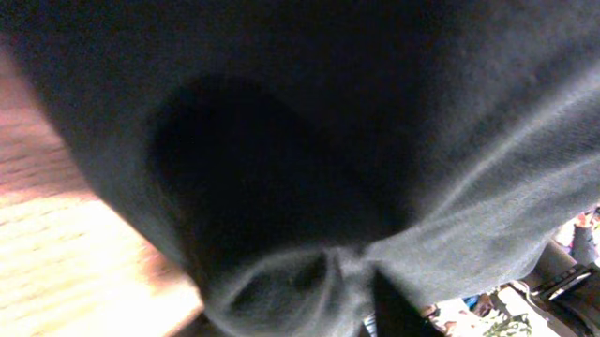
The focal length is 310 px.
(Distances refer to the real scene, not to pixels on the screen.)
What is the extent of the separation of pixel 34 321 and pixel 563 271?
47.9cm

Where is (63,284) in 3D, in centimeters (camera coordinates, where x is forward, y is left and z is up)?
(9.2, 7.3, -3.5)

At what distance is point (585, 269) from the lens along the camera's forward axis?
0.351 meters

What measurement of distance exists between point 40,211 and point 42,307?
0.049 metres

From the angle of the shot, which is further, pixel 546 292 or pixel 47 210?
pixel 546 292

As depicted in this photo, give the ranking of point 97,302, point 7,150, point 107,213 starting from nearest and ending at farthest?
point 7,150, point 107,213, point 97,302

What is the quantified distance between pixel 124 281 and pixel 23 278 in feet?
0.096

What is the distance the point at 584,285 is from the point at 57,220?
1.550 ft

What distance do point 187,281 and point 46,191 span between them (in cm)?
7.6

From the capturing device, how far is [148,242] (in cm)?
9.6

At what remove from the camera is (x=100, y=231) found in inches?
3.26

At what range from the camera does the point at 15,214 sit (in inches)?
2.62

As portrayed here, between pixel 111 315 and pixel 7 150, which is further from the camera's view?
pixel 111 315

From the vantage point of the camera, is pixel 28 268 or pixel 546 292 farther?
pixel 546 292

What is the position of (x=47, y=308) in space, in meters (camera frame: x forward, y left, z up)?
(0.097, 0.082, -0.045)

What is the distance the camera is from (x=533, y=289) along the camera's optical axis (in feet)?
1.223

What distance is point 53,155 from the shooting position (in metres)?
0.061

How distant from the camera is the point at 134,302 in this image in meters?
0.122

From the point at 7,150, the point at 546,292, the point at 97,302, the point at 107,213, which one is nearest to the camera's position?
the point at 7,150

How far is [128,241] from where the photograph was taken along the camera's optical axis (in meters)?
0.091

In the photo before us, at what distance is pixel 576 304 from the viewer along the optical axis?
13.06 inches

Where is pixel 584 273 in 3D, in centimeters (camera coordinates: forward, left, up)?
(34.8, -32.6, -12.1)
